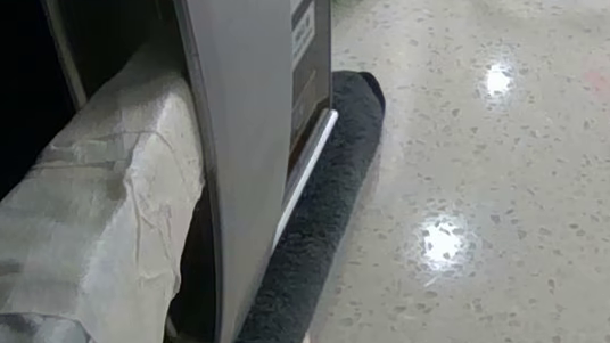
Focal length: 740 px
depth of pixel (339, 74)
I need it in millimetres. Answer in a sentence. The camera sees pixel (339, 74) at a depth of 324mm.
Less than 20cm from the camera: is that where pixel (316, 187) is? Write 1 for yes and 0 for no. 0
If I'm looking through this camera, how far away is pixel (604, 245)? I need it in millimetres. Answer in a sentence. Pixel (604, 245) lies at roughly 277mm from the camera.
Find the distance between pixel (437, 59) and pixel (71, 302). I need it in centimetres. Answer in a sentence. From pixel (437, 59) to pixel (71, 302) it is 30.0cm.
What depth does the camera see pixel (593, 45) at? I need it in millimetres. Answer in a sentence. From where the picture was taken, pixel (593, 45) is about 362mm away.
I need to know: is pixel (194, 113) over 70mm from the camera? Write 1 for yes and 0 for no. 1
